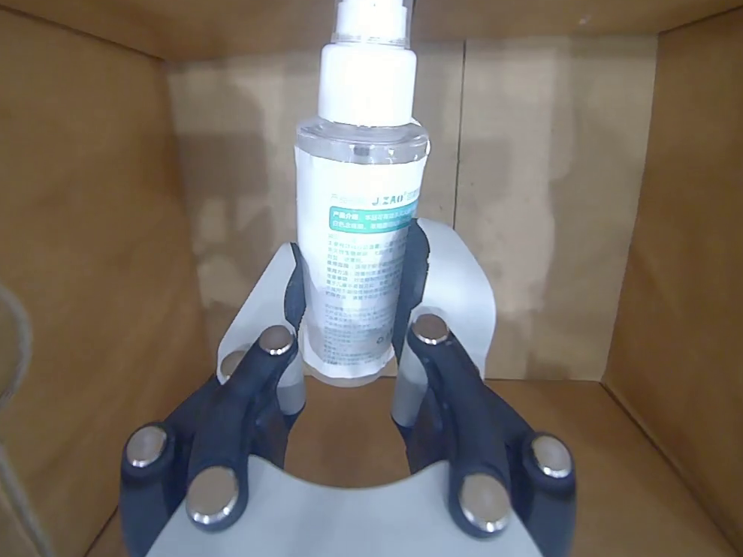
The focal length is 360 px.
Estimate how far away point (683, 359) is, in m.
0.179
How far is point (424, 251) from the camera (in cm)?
10.8
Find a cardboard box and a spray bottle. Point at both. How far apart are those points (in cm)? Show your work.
Cardboard box: pixel (38, 206), depth ≈ 13.6 cm
Spray bottle: pixel (360, 221), depth ≈ 10.8 cm
Difference across the image ≈ 12.5 cm
Depth difference = 13.6 − 10.8 = 2.8 cm
Distance = √(difference across the image² + depth difference²) = √(12.5² + 2.8²) = 12.8 cm
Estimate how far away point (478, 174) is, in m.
0.218
